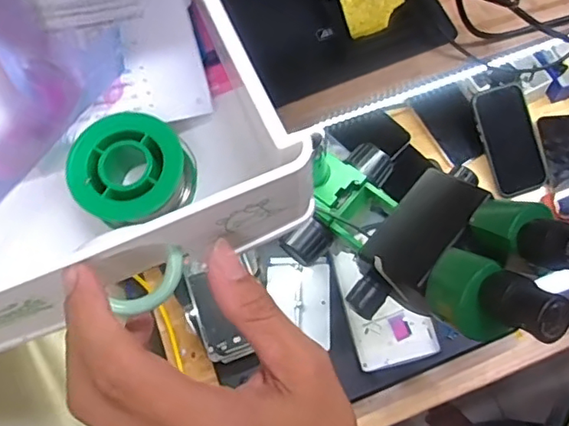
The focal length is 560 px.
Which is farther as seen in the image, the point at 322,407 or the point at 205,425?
the point at 322,407

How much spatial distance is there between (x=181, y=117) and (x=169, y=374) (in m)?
0.139

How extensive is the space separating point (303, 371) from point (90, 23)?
0.204 metres

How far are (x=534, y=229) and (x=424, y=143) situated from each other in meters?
0.373

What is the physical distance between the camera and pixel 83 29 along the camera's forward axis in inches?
11.63

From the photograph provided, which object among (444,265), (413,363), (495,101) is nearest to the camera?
(444,265)

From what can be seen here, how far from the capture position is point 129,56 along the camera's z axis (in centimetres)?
29.5

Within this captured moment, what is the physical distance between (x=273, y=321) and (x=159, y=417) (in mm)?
57

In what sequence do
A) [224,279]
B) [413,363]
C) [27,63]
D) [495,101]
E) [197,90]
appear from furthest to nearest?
[495,101] → [413,363] → [197,90] → [27,63] → [224,279]

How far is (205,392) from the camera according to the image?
0.684 ft

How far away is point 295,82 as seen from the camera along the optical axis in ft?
1.670

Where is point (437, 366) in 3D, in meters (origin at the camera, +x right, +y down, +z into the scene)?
(0.186, 0.187, 0.673)

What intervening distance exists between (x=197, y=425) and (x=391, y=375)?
1.663 ft

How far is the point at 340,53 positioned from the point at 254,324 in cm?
34.1

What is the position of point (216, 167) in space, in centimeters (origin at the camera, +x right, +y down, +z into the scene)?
(-3.6, -2.5, 30.5)

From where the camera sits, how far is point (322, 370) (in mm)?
238

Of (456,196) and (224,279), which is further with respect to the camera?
(456,196)

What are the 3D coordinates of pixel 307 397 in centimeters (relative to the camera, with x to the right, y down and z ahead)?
(1.0, 7.5, 23.1)

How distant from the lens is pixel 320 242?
1.930ft

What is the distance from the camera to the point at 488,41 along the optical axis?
497 millimetres

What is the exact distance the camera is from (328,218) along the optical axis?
57.9cm

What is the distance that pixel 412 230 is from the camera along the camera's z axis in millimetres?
488
